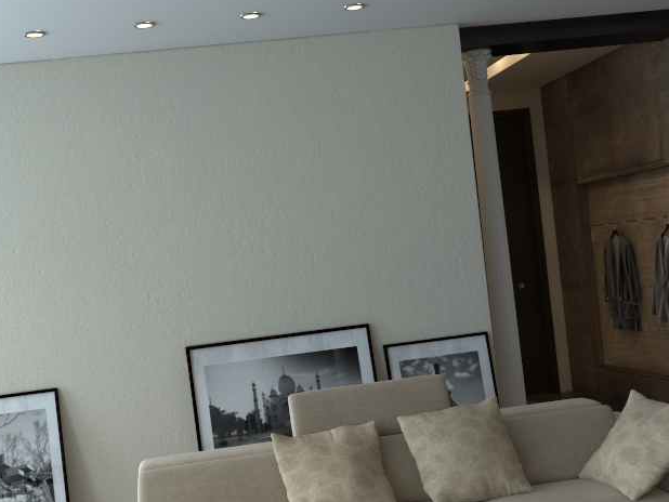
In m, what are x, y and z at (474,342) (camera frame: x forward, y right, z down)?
(6.30, 0.91, 0.60)

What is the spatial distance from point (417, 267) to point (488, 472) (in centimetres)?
207

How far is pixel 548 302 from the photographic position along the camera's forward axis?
9511 mm

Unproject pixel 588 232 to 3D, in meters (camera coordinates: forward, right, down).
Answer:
(9.04, 2.34, -0.17)

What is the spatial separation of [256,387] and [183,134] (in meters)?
1.65

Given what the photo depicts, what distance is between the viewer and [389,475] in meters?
4.50

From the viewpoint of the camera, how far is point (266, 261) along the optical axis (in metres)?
6.09

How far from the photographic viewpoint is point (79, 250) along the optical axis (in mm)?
5874

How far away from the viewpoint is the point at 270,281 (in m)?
6.09

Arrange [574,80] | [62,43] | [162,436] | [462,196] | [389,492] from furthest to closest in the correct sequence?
[574,80] > [462,196] > [162,436] > [62,43] > [389,492]

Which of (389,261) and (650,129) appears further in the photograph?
(650,129)

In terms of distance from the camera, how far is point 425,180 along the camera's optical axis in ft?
20.6

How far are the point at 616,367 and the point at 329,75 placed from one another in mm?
4203

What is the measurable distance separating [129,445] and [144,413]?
217 millimetres

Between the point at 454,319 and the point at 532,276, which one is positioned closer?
the point at 454,319

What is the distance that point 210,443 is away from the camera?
586 centimetres

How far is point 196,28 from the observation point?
562 centimetres

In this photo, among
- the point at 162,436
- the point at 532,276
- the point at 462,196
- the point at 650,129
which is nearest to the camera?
the point at 162,436

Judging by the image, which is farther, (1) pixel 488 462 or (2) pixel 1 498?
(2) pixel 1 498

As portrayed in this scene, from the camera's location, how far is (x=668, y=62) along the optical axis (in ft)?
24.0

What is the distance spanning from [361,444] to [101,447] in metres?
2.12

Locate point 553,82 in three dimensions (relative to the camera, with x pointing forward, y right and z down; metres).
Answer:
(9.26, 2.05, -1.57)

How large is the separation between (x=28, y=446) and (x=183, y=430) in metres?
0.95
